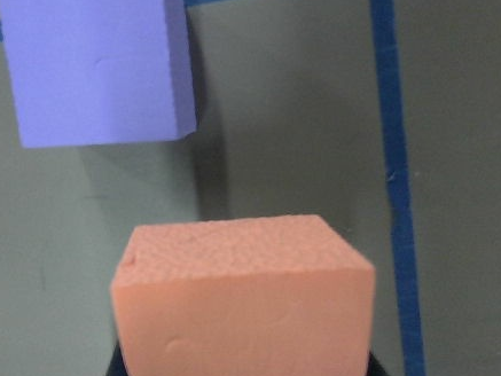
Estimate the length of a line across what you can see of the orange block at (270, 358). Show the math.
Actual size ≈ 5.5 cm
Edges: (125, 358), (367, 358)
Size in pixels = 367 - 125 = 242 px
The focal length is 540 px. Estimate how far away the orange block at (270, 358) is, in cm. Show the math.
Distance = focal length * actual size / size in pixels = 540 * 5.5 / 242 = 12.3 cm
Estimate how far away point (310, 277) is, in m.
0.115
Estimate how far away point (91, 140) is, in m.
0.201
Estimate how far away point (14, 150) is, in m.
0.271
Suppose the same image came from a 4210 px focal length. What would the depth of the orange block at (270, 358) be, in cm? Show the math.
Distance = focal length * actual size / size in pixels = 4210 * 5.5 / 242 = 95.7 cm
